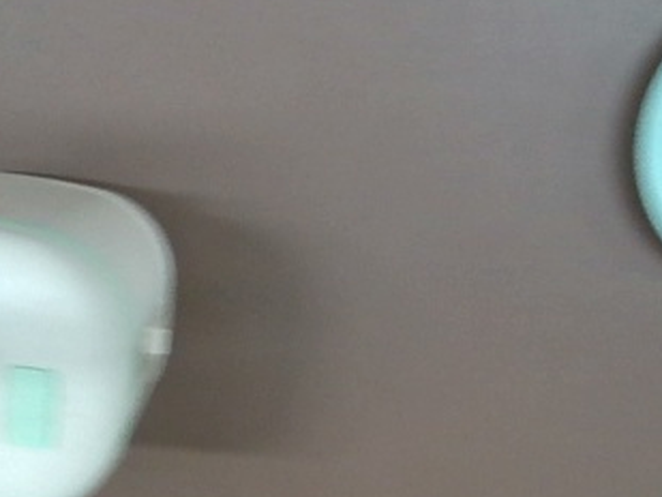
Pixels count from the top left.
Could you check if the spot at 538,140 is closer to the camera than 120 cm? Yes
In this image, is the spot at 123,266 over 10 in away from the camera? Yes
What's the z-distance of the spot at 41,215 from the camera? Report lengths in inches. I'd estimate 17.0 in.
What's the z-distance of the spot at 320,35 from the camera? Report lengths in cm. It's roughly 52.7 cm from the lens.
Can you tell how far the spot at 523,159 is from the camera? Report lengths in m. That's 0.542 m.
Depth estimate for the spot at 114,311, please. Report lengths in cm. Its depth is about 41.6 cm.
